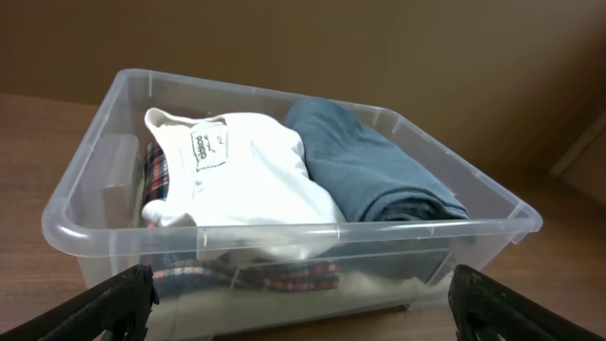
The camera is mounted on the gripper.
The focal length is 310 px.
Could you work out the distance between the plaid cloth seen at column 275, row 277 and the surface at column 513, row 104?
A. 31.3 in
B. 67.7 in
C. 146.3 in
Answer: A
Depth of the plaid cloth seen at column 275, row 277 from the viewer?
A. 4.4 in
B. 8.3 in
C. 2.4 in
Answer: B
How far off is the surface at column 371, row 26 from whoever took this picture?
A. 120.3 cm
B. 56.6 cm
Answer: B
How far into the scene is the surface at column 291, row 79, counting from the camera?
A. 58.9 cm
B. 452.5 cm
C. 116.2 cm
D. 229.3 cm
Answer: A
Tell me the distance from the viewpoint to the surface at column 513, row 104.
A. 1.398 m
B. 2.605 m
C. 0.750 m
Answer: C
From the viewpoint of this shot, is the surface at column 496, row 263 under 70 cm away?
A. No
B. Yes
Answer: B
